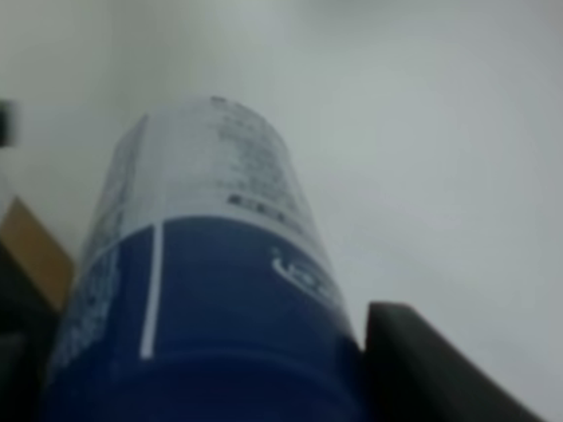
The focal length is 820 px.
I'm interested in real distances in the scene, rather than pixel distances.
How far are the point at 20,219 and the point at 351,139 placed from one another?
25.1 cm

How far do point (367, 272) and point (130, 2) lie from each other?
231 millimetres

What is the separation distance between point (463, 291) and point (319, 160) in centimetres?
10.2

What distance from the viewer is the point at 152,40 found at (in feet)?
1.631

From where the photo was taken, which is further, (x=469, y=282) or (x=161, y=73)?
(x=161, y=73)

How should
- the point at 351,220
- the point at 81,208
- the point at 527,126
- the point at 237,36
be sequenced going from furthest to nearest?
the point at 81,208 > the point at 237,36 > the point at 351,220 > the point at 527,126

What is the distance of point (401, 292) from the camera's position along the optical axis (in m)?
0.405

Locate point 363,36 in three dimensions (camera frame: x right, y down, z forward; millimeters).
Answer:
(42, -90, 422)

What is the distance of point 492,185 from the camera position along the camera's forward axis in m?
0.383

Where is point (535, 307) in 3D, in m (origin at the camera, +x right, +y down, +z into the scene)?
(0.113, 0.043, 0.370)

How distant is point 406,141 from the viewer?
1.334 feet

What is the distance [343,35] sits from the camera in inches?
16.85

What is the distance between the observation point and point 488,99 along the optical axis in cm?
38.6

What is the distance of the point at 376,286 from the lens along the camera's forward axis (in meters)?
0.412

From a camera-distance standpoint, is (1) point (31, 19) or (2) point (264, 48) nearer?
(2) point (264, 48)

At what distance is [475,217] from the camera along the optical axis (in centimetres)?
38.7

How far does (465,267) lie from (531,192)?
46 mm

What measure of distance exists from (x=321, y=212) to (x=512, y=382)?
0.413ft

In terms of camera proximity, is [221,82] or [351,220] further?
[221,82]

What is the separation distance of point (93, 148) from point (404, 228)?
0.217m

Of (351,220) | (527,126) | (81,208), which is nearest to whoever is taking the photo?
(527,126)

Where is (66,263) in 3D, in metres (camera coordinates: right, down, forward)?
(-0.136, 0.033, 0.522)

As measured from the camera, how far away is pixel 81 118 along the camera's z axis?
1.722ft
